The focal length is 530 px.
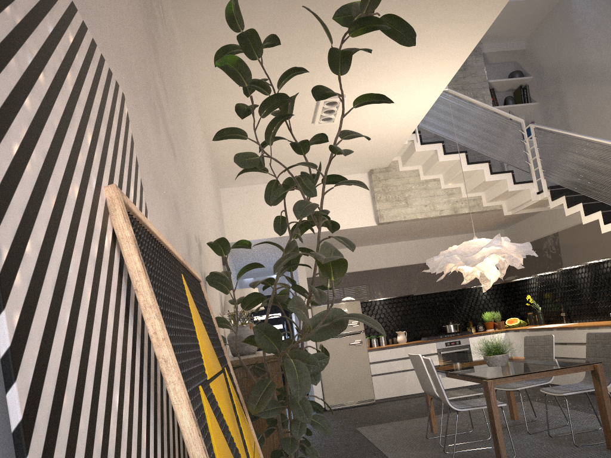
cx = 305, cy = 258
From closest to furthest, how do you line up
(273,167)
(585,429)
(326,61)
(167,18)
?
(167,18), (326,61), (585,429), (273,167)

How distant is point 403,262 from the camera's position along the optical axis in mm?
9773

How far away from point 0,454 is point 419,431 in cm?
593

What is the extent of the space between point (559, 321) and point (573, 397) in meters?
1.95

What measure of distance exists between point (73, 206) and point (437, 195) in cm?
747

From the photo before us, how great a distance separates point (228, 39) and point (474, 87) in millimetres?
5337

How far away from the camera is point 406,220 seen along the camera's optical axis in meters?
7.83

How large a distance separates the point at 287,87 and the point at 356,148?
2.12 m

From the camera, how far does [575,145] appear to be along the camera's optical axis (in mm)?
6113

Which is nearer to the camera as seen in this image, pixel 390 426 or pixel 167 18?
pixel 167 18

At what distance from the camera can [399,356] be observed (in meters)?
8.89

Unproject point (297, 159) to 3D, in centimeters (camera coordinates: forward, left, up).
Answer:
(696, 11, 130)

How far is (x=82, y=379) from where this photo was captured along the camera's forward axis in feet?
2.18

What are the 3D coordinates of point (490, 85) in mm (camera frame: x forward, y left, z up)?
(8546, -2997, 2792)

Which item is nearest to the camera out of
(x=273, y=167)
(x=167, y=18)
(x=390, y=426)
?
(x=167, y=18)

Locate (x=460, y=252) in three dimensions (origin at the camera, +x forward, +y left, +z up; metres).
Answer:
(5.02, -1.47, 0.05)

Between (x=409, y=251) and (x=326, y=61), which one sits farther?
(x=409, y=251)

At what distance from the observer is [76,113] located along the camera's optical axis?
93 centimetres

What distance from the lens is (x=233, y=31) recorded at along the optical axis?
3930 millimetres

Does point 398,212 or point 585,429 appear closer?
point 585,429

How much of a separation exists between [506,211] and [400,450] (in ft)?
13.9

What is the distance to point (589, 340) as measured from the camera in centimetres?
506

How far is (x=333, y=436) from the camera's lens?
21.1 ft
